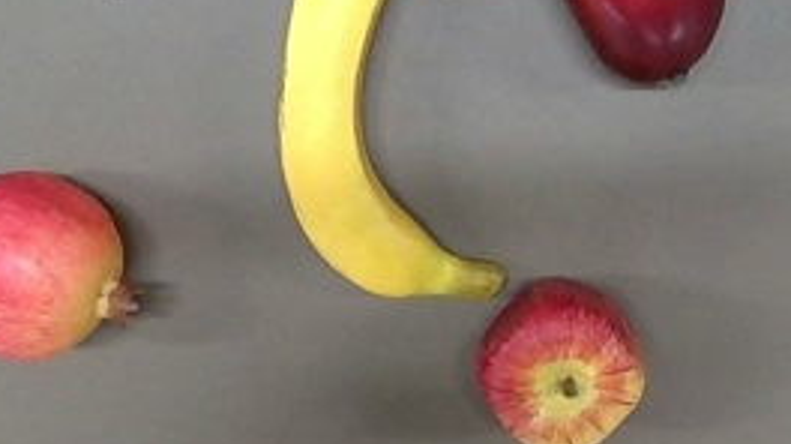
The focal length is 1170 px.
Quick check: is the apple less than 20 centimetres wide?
yes

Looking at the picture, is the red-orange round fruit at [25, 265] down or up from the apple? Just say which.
up

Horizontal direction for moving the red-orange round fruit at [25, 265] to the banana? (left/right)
right

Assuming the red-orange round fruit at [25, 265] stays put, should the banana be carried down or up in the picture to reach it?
down

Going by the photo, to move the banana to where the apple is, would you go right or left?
right

